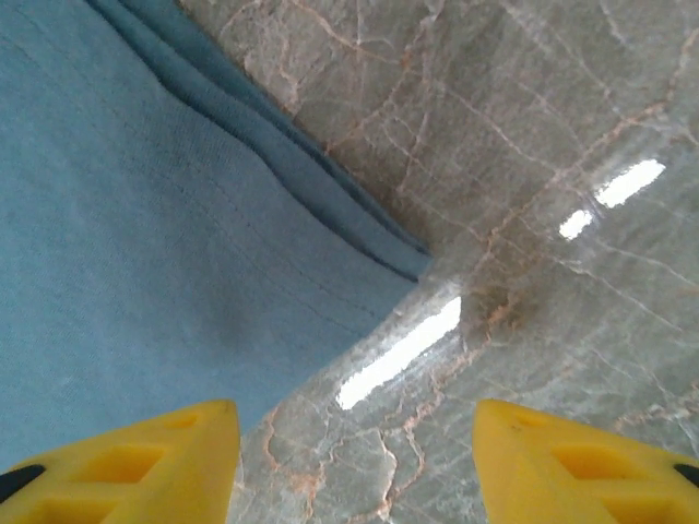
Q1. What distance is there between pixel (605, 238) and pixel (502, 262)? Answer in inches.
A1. 0.9

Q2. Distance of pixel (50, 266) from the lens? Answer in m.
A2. 0.115

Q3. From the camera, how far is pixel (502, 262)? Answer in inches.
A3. 3.8

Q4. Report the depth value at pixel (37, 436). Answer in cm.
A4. 14.7

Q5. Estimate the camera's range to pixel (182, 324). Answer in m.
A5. 0.115

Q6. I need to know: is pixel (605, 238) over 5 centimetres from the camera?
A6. Yes.

